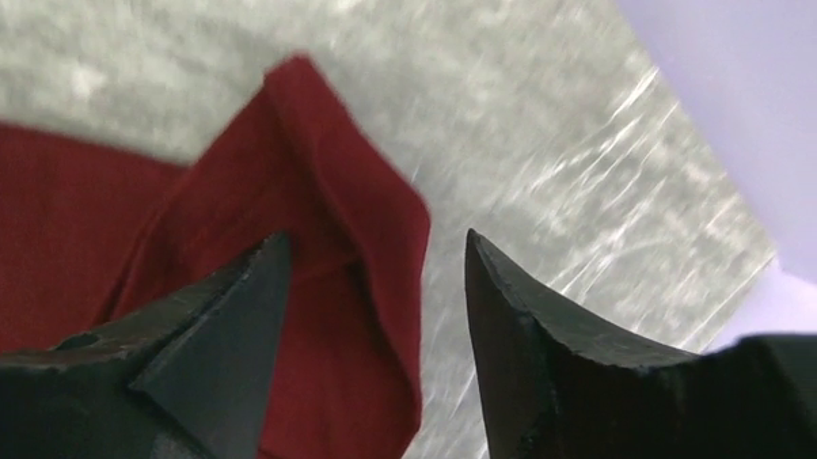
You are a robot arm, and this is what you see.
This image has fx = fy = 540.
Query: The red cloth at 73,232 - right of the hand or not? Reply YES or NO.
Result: NO.
